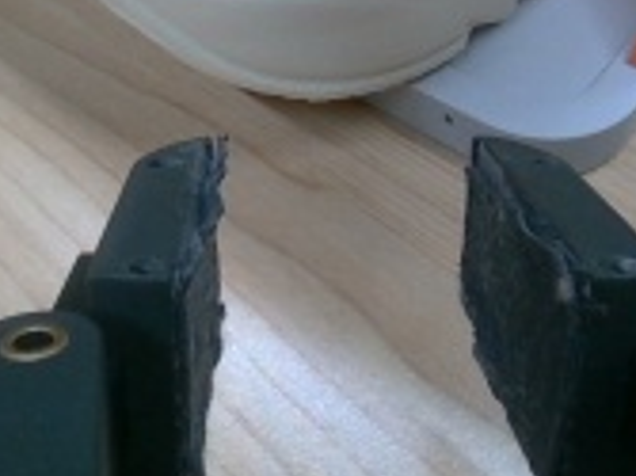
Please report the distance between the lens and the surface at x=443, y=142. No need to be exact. Around 17 cm
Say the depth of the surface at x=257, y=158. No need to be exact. Around 18 cm
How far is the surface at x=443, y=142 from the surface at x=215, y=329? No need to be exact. Around 10 cm
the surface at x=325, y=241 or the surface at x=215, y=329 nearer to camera The surface at x=215, y=329
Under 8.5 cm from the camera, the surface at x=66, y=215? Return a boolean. False
